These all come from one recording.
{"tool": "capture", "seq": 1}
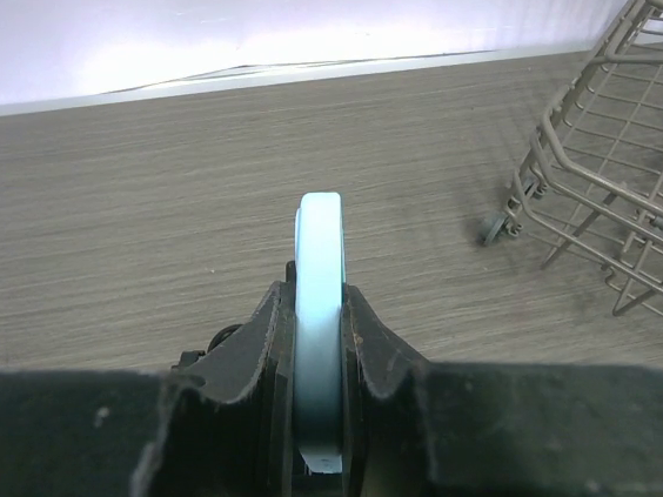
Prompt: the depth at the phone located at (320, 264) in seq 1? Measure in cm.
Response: 12.1 centimetres

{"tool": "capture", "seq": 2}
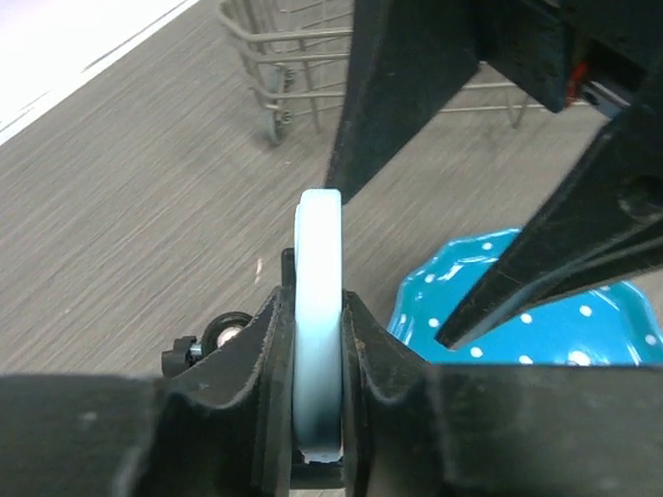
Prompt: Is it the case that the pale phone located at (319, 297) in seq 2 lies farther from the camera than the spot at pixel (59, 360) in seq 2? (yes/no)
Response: no

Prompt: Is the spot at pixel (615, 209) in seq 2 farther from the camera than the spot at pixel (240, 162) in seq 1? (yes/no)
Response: no

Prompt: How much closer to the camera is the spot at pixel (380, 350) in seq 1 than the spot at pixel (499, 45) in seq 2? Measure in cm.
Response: 6.1 centimetres

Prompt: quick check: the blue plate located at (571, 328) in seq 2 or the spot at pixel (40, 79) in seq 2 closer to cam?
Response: the blue plate located at (571, 328) in seq 2

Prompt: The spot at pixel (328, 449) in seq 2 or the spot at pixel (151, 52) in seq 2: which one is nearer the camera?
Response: the spot at pixel (328, 449) in seq 2

